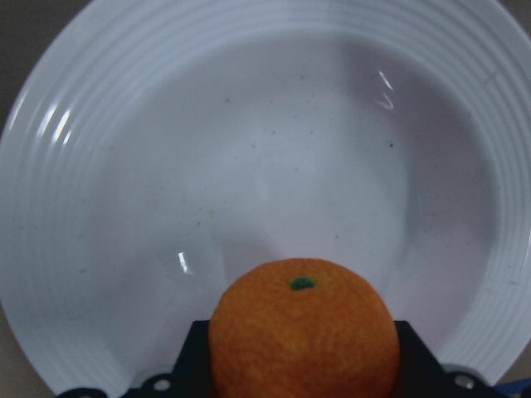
Input: Is the round plate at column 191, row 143 left or right of the gripper, and by how much? In inches, please.
Output: Should be 1.6 in left.
Input: fingertips to the orange under 4 in?
Output: yes
